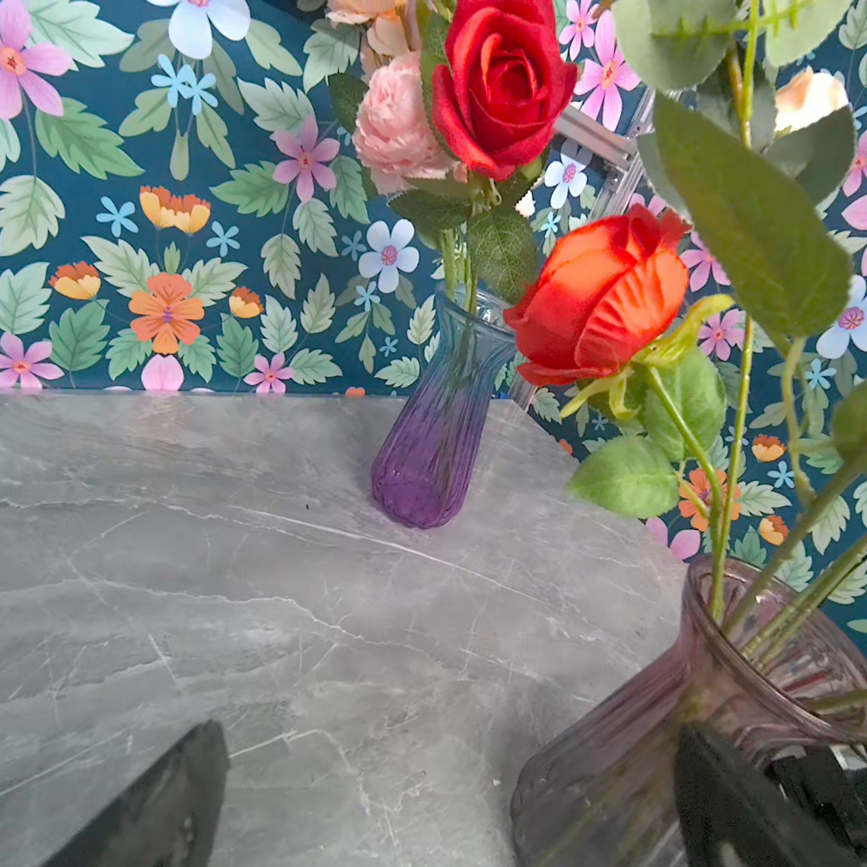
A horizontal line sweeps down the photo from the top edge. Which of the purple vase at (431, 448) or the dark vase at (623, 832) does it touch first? The purple vase
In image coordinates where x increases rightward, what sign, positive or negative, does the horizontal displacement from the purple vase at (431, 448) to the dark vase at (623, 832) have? Positive
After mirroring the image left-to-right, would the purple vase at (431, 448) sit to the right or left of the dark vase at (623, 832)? Right
